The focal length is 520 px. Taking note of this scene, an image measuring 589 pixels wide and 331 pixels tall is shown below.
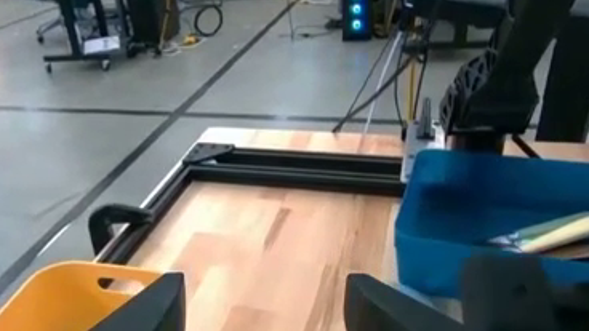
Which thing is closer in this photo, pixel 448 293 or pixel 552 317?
pixel 552 317

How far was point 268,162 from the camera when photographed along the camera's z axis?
0.74 meters

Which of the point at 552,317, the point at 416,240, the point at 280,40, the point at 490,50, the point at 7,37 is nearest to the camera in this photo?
the point at 552,317

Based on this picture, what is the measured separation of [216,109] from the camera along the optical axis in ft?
10.56

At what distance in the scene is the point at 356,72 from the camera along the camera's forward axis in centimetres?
369.1

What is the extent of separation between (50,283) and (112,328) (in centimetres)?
40.3

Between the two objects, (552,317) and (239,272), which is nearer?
(552,317)

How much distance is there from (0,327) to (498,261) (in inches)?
14.10

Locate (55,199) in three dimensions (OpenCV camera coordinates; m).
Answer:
(-1.138, 0.156, 2.331)

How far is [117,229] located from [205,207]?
0.381 ft

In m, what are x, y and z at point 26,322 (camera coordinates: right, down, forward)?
(-0.225, 0.132, 0.401)

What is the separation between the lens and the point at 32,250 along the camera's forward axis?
1993 mm

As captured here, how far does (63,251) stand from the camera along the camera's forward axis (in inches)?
77.83

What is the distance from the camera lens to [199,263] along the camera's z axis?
0.56 m

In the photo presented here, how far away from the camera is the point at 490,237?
1.920ft

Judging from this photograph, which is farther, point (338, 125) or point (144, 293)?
point (338, 125)

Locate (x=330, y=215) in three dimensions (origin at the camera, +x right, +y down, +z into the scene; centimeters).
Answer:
(4.1, 6.0, 63.4)

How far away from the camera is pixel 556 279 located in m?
0.44

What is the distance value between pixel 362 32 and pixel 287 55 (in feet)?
2.29

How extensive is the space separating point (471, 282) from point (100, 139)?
286.6cm

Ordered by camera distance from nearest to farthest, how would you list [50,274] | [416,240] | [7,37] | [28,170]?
[50,274] → [416,240] → [28,170] → [7,37]

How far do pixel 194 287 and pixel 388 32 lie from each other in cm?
416.5

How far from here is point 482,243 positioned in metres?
0.57
